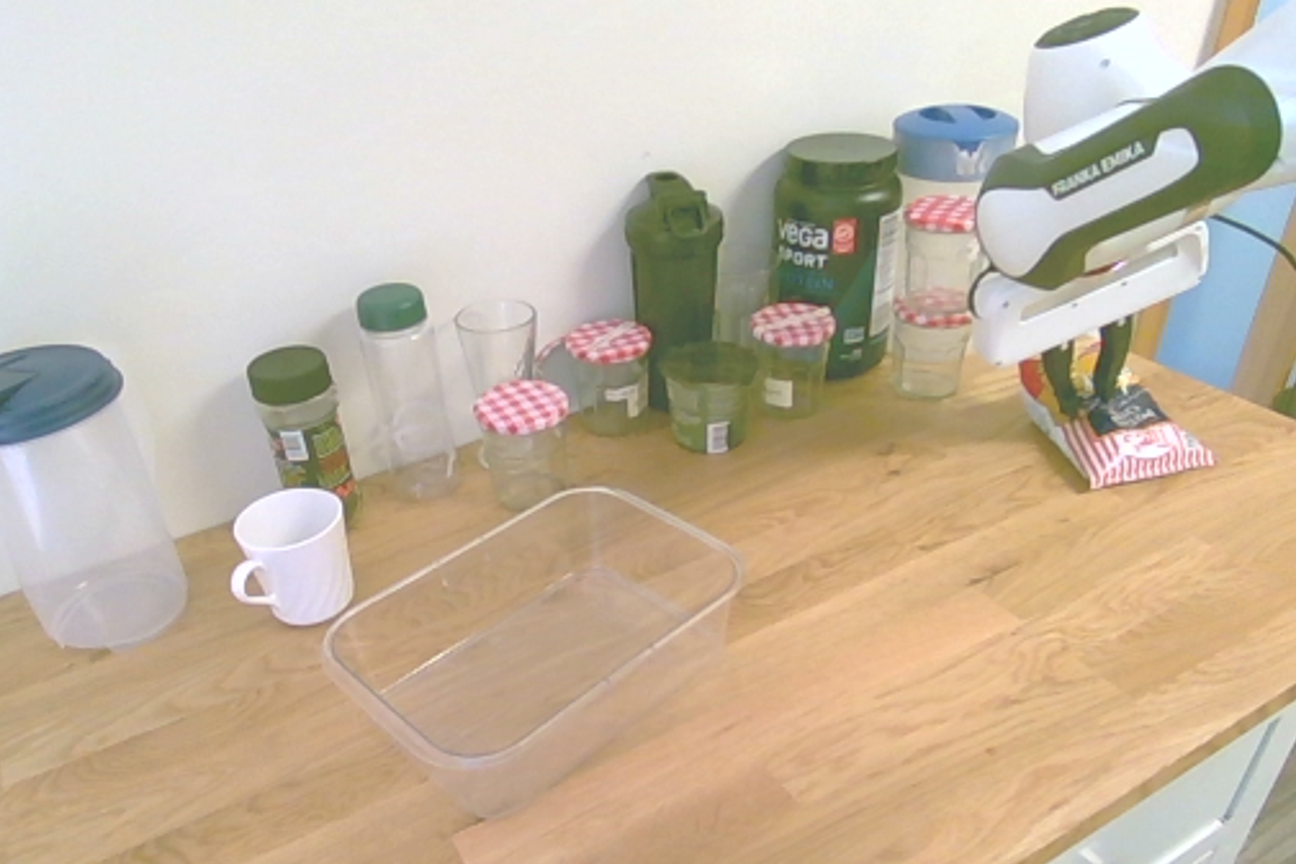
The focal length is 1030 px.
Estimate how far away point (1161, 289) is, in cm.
85.6
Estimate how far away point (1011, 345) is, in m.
0.86
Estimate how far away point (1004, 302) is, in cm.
83.0
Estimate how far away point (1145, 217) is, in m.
0.58
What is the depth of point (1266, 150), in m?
0.51
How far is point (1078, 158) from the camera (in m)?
0.61
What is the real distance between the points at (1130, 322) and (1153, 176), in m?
0.35
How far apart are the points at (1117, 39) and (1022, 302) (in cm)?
20.2
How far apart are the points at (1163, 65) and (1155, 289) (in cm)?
22.3
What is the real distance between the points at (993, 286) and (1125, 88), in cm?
17.7
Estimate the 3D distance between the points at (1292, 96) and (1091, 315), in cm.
37.7
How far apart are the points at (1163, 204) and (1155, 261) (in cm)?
31.4
